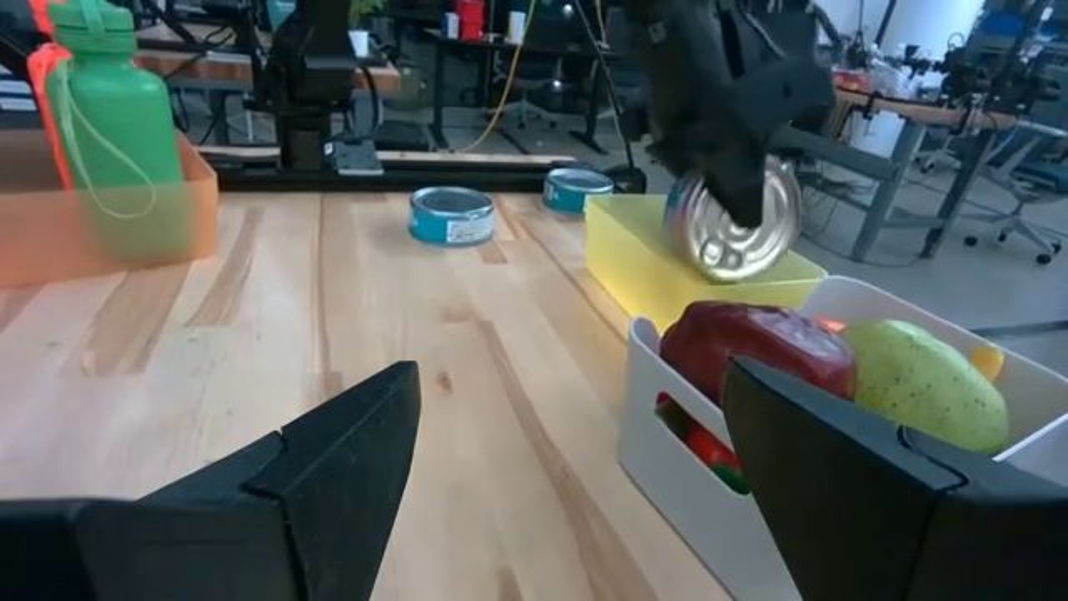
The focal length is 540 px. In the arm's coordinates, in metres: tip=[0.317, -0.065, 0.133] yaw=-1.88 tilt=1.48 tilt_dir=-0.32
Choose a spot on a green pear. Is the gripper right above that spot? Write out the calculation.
Green pear: pixel (921, 386)
Where the gripper would land: below the picture
Gap right in the picture: about 0.156 m
Gap up in the picture: about 0.095 m
Picture right, in the arm's axes = (cos(yaw), sin(yaw)) = (cos(-1.88), sin(-1.88)) = (-0.304, -0.953)
Picture up, in the arm's axes = (-sin(yaw), cos(yaw)) = (0.953, -0.304)
Move = gap right * picture right + gap up * picture up = 0.156 * (-0.304, -0.953) + 0.095 * (0.953, -0.304) = (0.043, -0.178) m
Goal = tip + move = (0.317, -0.065) + (0.043, -0.178) = (0.360, -0.243) m
Distance to move = sqrt(0.043^2 + (-0.178)^2) = 0.183 m
Lined up (within 0.02 m)? 0.183 >= 0.02, so no
